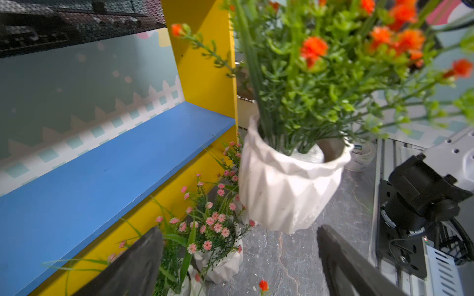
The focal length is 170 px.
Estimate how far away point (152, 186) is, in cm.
28.2
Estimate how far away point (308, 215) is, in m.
0.130
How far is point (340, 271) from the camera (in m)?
0.073
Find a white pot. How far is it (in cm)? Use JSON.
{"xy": [287, 187], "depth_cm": 11.7}
